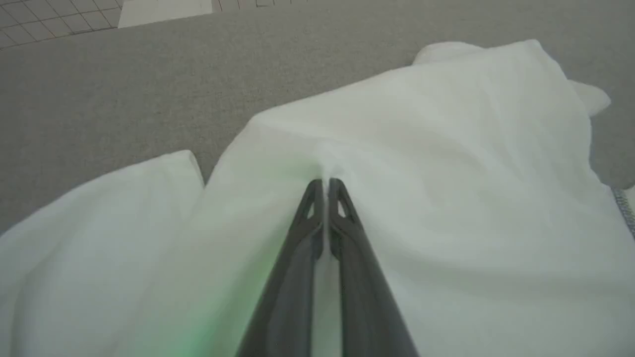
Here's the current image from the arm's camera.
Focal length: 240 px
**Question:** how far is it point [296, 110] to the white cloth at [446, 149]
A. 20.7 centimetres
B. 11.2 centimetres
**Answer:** B

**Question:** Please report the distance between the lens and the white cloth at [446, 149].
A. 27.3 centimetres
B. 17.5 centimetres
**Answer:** B

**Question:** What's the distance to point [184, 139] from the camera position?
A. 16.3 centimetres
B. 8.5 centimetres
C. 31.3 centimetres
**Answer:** A

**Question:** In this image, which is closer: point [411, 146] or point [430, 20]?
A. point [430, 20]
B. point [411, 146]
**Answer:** B

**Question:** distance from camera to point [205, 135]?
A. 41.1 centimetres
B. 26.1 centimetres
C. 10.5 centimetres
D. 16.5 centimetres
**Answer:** D

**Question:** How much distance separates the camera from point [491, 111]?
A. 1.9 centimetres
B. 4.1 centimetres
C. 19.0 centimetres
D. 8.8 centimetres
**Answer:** C

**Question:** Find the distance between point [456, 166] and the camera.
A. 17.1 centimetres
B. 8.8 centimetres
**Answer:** A

